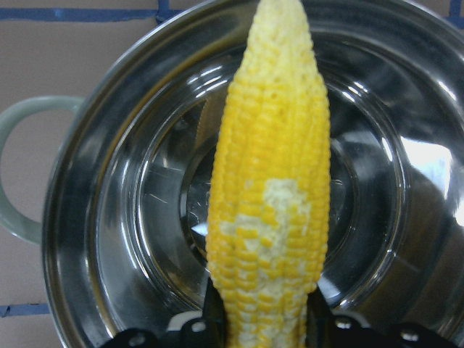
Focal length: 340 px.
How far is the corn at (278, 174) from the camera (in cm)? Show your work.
Real size ≈ 4.5 cm
Endpoints: (213, 170), (329, 178)
Apparent size = √((329 − 213)² + (178 − 170)²) = 116 px
Depth = focal length × real size ÷ apparent size = 340 × 4.5 ÷ 116 = 13.2 cm
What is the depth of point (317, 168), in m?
0.12
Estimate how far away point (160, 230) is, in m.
0.24
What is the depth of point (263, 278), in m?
0.13
